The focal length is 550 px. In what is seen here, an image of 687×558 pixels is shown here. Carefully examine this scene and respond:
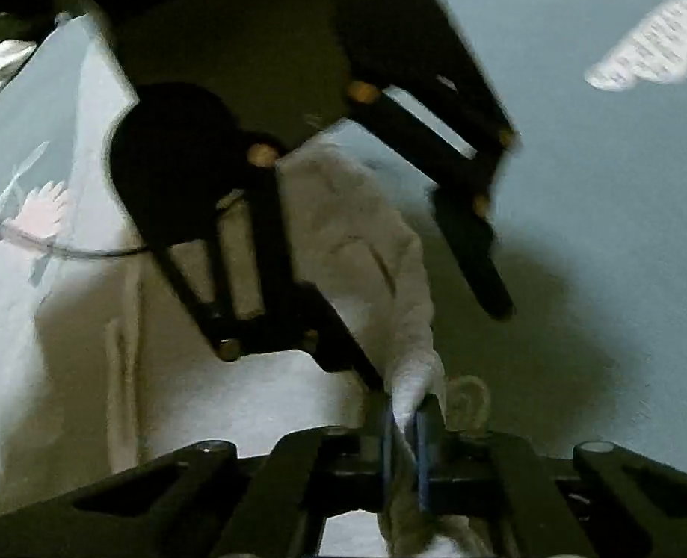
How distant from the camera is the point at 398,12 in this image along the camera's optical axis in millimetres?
190

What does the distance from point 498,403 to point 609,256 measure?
8.7cm

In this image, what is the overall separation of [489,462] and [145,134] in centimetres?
14.3

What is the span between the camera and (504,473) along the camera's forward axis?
84 millimetres

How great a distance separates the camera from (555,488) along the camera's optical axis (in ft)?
0.254

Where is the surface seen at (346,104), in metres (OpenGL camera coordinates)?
(0.000, 0.062, -0.192)

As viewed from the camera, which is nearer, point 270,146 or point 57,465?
point 270,146

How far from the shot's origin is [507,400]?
21.9 centimetres

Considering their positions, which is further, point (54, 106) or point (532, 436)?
point (54, 106)

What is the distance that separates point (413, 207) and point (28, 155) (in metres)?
0.553

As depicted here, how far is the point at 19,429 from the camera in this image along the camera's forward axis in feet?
1.060

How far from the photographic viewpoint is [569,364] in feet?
0.706

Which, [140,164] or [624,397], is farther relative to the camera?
[624,397]

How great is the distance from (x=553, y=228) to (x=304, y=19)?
0.155 meters

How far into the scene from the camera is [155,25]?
0.156m

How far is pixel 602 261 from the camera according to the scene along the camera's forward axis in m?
0.235

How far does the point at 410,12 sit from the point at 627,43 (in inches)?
8.12

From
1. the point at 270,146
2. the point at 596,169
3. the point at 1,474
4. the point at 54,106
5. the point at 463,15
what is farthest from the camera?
the point at 54,106

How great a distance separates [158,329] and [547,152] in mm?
249

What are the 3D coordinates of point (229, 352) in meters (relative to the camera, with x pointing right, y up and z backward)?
(-0.042, -0.027, -0.202)

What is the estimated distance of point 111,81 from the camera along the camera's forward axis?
619mm

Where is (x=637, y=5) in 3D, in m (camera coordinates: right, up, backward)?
(0.208, 0.201, -0.327)

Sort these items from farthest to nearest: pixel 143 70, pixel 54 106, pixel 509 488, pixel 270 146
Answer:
pixel 54 106, pixel 270 146, pixel 143 70, pixel 509 488
